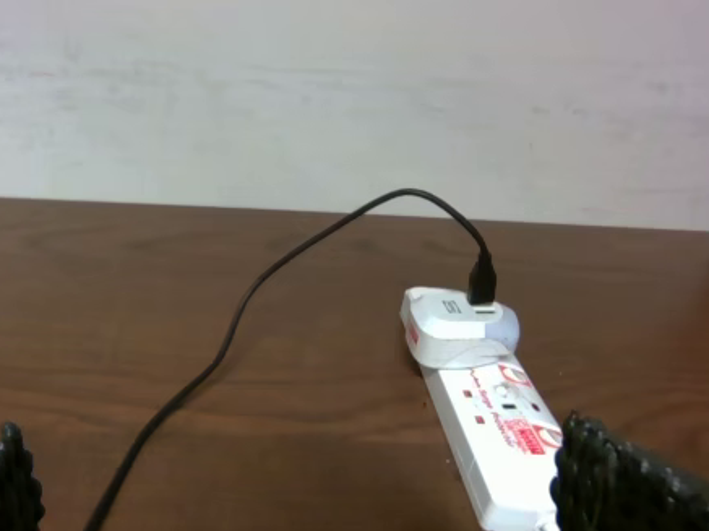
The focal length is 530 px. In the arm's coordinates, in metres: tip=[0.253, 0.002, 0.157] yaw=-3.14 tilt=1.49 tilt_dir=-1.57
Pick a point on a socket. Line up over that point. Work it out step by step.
Socket: pixel (503, 426)
Spot straight below the gripper: below the image
Gap right in the image ≈ 0.130 m
Gap up in the image ≈ 0.160 m
Image right, in the arm's axes = (cos(yaw), sin(yaw)) = (cos(-3.14), sin(-3.14)) = (-1.000, -0.002)
Image up, in the arm's axes = (-sin(yaw), cos(yaw)) = (0.002, -1.000)
Move = gap right × image right + gap up × image up = 0.130 × (-1.000, -0.002) + 0.160 × (0.002, -1.000) = (-0.130, -0.160) m
New position = tip + move = (0.253, 0.002) + (-0.130, -0.160) = (0.123, -0.158) m
Distance to move = √((-0.130)² + (-0.160)²) = 0.206 m
Already lined up (within 0.02 m)? 0.206 ≥ 0.02, so no
